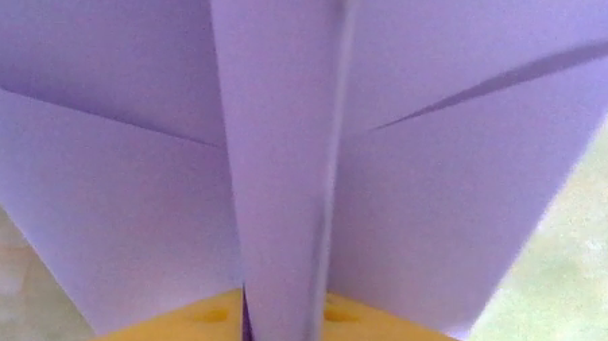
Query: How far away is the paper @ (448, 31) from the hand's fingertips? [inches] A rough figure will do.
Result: 2
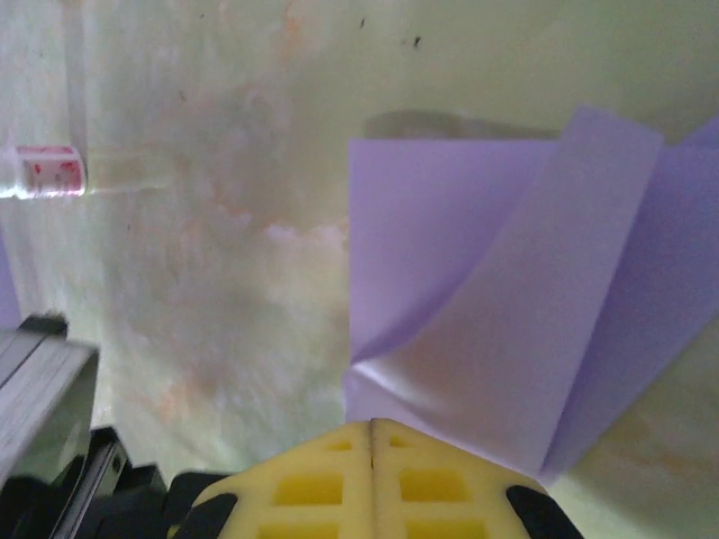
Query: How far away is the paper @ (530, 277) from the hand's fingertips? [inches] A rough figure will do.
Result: 2
